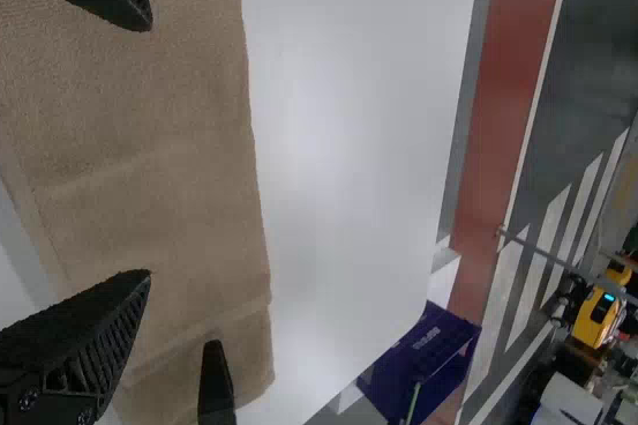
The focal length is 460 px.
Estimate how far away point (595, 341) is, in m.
6.413
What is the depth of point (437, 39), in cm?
55.5
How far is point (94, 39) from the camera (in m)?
0.278
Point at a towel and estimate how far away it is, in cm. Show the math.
Location: (162, 142)
Opposite edges: (17, 206), (256, 182)
Apparent size = sqrt((256 - 17)**2 + (206 - 182)**2) = 240 px
Actual size ~ 17.7 cm
Depth = focal length * actual size / apparent size = 460 * 17.7 / 240 = 33.9 cm
